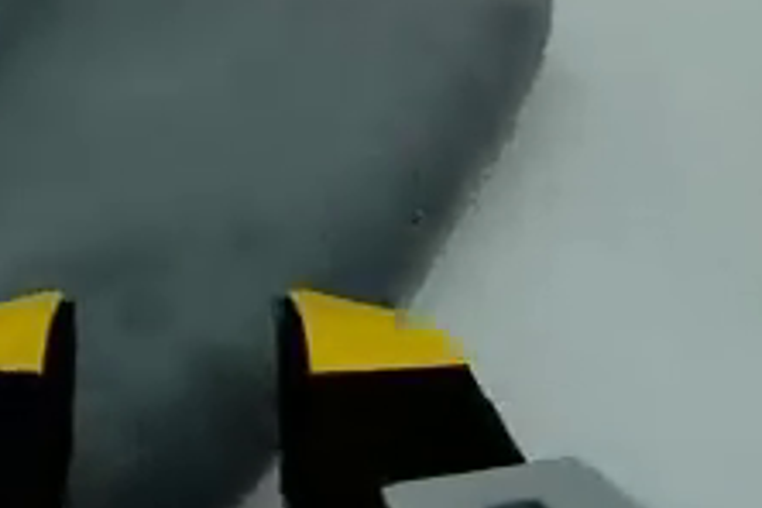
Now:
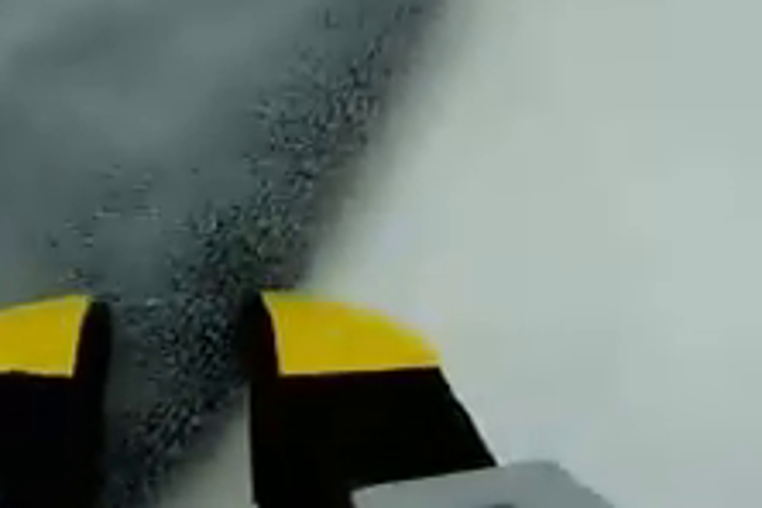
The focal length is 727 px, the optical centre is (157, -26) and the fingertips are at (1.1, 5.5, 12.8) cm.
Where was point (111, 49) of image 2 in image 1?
[111, 278]
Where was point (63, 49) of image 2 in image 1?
[64, 266]
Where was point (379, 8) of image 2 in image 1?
[381, 266]
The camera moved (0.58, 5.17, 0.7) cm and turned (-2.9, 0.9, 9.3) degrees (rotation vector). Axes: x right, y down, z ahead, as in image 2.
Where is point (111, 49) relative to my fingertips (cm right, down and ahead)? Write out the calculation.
Same point in image 1: (111, 278)
Lens distortion: too large to triangulate
Depth ~ 15.7 cm
Right of the camera = (x - centre x) * depth / focal length = (111 - 157) * 15.7 / 727 = -1.0 cm
Down from the camera = (y - centre y) * depth / focal length = (49 - (-26)) * 15.7 / 727 = 1.6 cm
From the fingertips = (right, down, depth) - fingertips = (-1.0, 1.6, 15.7) - (1.1, 5.5, 12.8) = (-2.1, -3.9, 2.9) cm
Is that point where the fingertips would close? no
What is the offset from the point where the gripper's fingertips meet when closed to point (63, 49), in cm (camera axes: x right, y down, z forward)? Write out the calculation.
Same point in image 1: (64, 266)
Lens distortion: too large to triangulate
Depth ~ 16.2 cm
Right of the camera = (x - centre x) * depth / focal length = (63 - 157) * 16.2 / 727 = -2.1 cm
Down from the camera = (y - centre y) * depth / focal length = (49 - (-26)) * 16.2 / 727 = 1.7 cm
From the fingertips = (right, down, depth) - fingertips = (-2.1, 1.7, 16.2) - (1.1, 5.5, 12.8) = (-3.2, -3.8, 3.4) cm
Is that point where the fingertips would close? no
